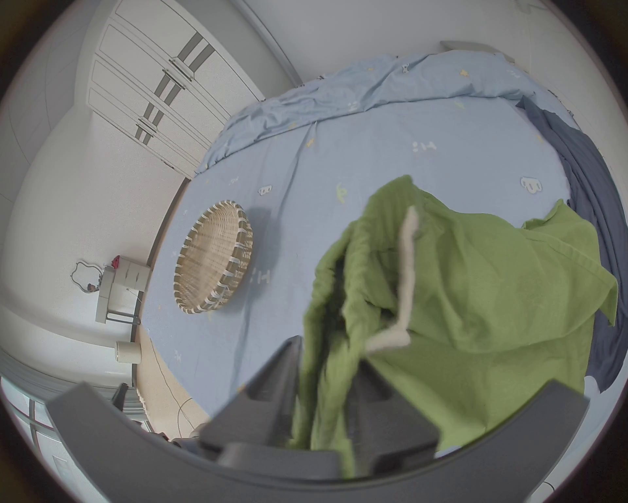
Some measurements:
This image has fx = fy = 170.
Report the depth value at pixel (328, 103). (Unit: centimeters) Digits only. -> 43.4
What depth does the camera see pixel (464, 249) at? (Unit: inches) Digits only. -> 6.5
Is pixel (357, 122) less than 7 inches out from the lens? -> no
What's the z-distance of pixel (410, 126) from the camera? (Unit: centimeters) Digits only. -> 30.4
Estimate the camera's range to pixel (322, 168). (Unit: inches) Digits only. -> 14.7
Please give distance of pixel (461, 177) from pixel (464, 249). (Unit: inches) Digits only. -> 6.0
